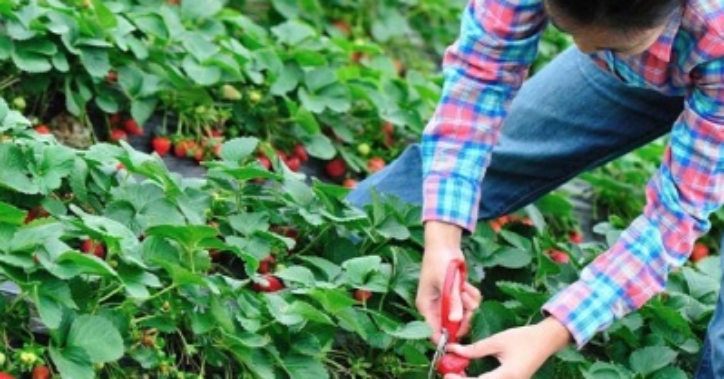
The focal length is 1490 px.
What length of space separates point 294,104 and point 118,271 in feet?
3.38

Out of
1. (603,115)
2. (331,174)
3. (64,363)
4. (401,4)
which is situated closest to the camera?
(64,363)

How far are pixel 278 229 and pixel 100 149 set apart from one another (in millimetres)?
409

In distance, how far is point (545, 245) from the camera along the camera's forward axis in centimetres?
323

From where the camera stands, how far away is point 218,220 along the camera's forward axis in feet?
9.51

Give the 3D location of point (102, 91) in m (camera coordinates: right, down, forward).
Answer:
(-0.59, -0.22, 3.33)

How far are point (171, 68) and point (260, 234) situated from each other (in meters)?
0.68

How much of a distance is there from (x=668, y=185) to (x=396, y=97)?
47.3 inches

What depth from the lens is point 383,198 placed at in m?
3.04

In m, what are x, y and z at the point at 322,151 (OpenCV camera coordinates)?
(-0.09, -0.09, 3.47)

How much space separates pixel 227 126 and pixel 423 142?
31.1 inches

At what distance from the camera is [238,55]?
3451 millimetres

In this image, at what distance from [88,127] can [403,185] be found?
74 cm

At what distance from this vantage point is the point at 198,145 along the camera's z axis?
134 inches

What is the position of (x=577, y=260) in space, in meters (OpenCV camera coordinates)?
(0.46, 0.15, 3.22)

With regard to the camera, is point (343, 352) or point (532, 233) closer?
point (343, 352)

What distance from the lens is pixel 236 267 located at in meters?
2.92

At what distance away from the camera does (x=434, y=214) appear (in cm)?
276

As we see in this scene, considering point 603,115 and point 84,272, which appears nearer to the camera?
point 84,272

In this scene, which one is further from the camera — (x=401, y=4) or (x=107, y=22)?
(x=401, y=4)

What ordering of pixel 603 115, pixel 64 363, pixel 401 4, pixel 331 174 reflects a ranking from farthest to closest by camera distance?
pixel 401 4 > pixel 331 174 > pixel 603 115 > pixel 64 363

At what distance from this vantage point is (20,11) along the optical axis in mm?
3206

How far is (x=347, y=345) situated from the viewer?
2.85 meters
